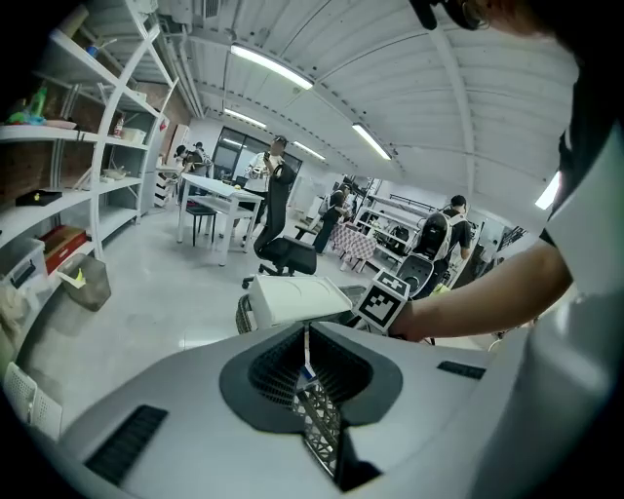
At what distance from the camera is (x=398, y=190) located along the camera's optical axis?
567.3 cm

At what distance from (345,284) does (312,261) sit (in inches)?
49.57

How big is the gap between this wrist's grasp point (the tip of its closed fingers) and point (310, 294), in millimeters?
271

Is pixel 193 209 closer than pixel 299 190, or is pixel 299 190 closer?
pixel 193 209

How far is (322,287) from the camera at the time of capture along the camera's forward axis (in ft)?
1.412

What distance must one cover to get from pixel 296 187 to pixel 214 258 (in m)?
4.182

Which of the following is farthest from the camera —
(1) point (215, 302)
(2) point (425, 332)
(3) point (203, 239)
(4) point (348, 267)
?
(4) point (348, 267)

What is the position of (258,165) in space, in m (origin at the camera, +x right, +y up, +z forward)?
(-0.633, 1.093, 1.688)

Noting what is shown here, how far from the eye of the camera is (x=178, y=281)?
1.020m

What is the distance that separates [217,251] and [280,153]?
4.954 feet

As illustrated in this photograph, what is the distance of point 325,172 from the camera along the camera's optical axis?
5000 mm

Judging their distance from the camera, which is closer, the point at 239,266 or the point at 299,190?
the point at 239,266

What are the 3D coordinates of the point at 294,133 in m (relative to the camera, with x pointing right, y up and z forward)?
(-0.376, 3.357, 3.549)

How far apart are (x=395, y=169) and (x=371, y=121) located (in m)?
1.660

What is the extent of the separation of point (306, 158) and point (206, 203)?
431.0 cm

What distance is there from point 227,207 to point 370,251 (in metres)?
2.555

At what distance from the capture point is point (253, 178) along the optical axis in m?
1.714

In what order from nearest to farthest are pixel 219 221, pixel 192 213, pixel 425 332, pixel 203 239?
1. pixel 425 332
2. pixel 192 213
3. pixel 203 239
4. pixel 219 221

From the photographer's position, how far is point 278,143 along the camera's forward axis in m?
1.606

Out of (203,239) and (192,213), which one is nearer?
(192,213)

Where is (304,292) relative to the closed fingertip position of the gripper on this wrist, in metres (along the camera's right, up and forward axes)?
(-0.017, -0.059, 0.263)

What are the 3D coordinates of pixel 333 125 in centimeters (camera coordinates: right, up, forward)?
(60.8, 293.8, 281.6)

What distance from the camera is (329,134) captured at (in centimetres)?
340.9

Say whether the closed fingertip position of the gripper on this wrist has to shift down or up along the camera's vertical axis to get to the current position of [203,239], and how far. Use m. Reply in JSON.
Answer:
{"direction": "up", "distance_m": 0.200}

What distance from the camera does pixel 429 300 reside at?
18.8cm

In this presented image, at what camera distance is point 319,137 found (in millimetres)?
3800

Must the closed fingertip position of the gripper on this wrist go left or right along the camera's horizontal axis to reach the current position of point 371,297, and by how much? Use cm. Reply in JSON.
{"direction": "right", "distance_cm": 9.3}
